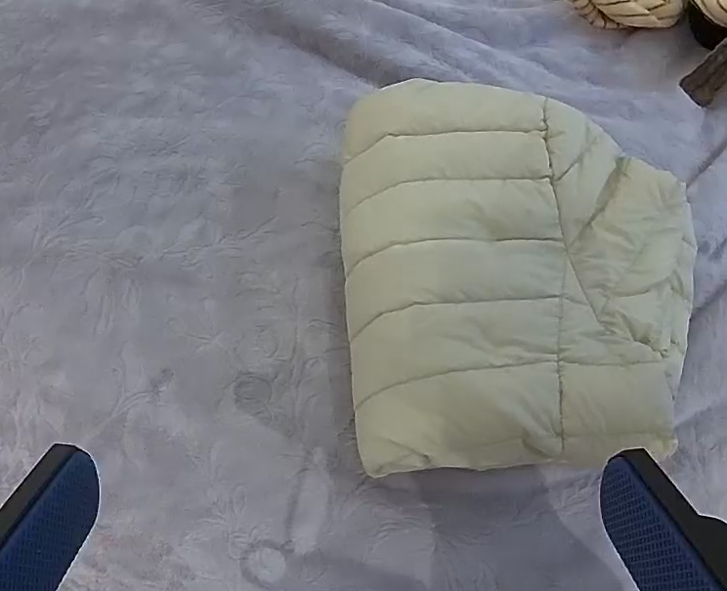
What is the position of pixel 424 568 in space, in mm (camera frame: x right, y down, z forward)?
(40, 176, 357)

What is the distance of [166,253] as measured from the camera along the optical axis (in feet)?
1.57

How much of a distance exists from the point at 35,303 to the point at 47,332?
33mm

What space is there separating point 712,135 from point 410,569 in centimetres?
56.3

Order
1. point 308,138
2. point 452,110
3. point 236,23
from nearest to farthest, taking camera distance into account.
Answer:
point 452,110 → point 308,138 → point 236,23

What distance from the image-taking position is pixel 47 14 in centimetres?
63.6

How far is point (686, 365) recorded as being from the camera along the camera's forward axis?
16.72 inches

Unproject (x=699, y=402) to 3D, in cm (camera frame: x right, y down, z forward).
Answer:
(26.1, 8.5, 40.9)

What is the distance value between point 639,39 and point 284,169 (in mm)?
501

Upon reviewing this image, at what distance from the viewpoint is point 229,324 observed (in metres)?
0.44

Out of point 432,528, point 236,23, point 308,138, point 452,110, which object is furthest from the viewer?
point 236,23

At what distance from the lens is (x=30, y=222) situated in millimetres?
485

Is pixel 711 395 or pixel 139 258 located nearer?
pixel 711 395

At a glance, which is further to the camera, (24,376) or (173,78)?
(173,78)

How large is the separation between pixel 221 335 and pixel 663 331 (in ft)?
1.05

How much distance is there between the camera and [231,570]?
36.0cm

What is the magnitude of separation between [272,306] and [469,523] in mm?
216

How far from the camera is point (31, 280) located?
45.6cm

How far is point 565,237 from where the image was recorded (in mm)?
400

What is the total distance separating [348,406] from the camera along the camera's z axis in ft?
1.39

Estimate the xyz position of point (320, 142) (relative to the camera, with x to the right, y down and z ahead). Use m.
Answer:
(-0.040, -0.143, 0.547)

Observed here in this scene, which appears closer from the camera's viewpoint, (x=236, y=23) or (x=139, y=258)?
(x=139, y=258)

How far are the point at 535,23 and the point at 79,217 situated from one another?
56.6 centimetres
